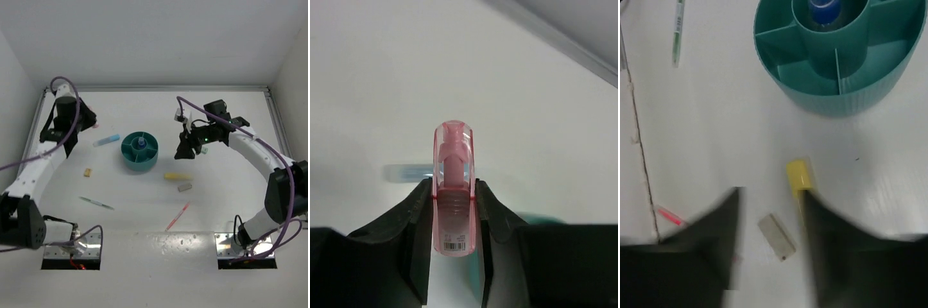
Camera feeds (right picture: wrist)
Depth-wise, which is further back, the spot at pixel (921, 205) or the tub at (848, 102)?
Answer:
spot at pixel (921, 205)
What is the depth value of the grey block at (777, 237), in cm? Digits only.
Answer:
30.1
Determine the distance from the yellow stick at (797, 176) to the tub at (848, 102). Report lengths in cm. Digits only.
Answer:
10.7
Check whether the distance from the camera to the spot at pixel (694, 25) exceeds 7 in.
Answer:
Yes.
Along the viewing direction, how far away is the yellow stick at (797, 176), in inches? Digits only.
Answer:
11.5
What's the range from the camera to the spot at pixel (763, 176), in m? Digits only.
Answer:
0.321
